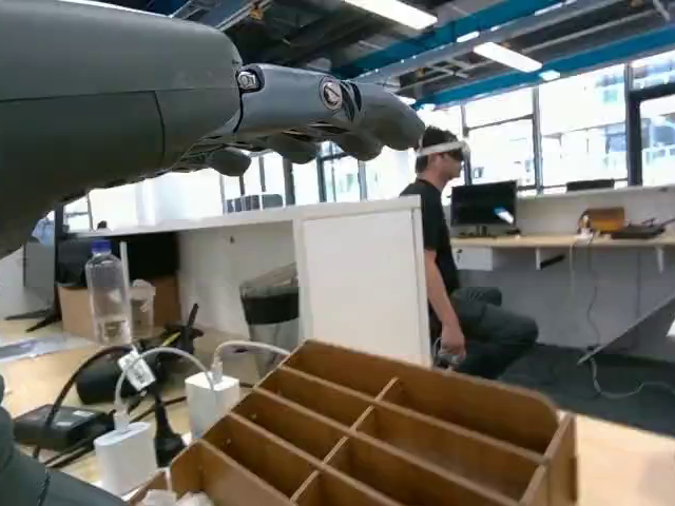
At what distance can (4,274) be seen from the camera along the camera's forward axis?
4.788ft

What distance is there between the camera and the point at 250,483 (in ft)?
0.809

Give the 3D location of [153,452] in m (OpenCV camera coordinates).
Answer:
(-0.152, 0.166, 0.364)

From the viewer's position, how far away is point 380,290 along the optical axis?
1.726 ft

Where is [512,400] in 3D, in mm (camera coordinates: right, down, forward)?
(85, 72, 232)

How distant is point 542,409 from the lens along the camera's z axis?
221mm

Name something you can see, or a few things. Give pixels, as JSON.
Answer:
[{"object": "box", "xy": [399, 422]}]

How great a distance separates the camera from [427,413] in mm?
266

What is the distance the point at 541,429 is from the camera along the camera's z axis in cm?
22.1

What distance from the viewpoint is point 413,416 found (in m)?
0.248

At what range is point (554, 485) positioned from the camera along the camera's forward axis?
0.199 metres
